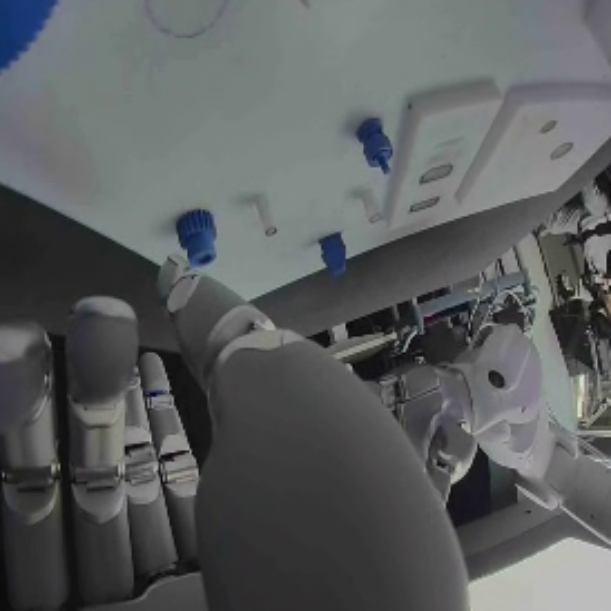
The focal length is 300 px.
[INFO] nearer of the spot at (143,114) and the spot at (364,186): The spot at (143,114)
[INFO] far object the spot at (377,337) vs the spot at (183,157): The spot at (377,337)
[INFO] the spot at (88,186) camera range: 10.1 cm
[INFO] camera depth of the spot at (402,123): 15.1 cm
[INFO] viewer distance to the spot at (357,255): 33.0 cm
